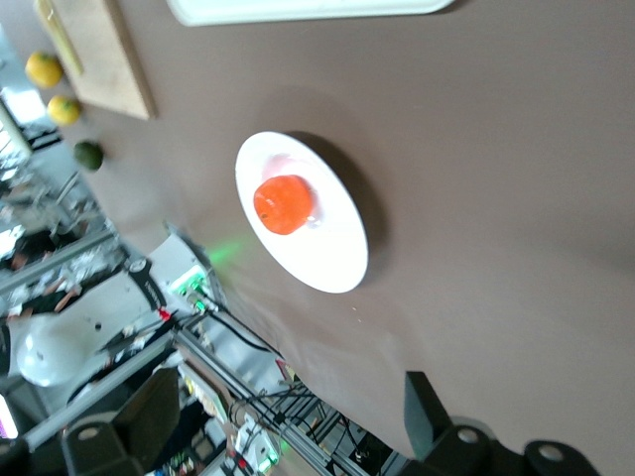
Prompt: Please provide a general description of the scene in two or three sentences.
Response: The photograph shows a tilted view of a smooth brownish-grey table holding several items, including a white plate with a round orange item on it, a cutting board, and some yellow and green produce. Black gripper parts are visible along the bottom edge. A white robotic arm, metal framing and cables appear beyond the table at the lower left.

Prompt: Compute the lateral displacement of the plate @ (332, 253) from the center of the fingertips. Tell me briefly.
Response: Best guess: 0.030 m to the right.

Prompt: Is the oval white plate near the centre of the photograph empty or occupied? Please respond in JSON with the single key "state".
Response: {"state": "occupied"}

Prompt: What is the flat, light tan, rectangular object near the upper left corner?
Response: A cutting board.

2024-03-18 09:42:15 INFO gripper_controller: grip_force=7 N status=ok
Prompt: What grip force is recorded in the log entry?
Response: The recorded grip force is 7 N.

